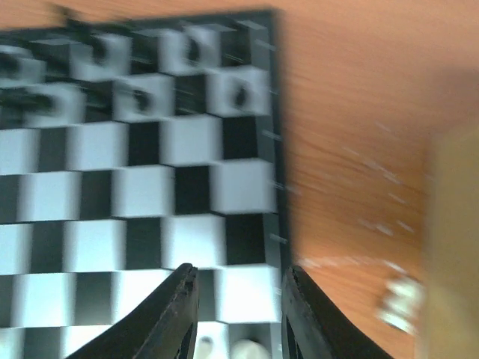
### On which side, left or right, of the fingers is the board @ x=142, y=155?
Left

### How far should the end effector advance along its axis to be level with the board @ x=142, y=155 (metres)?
~0.10 m

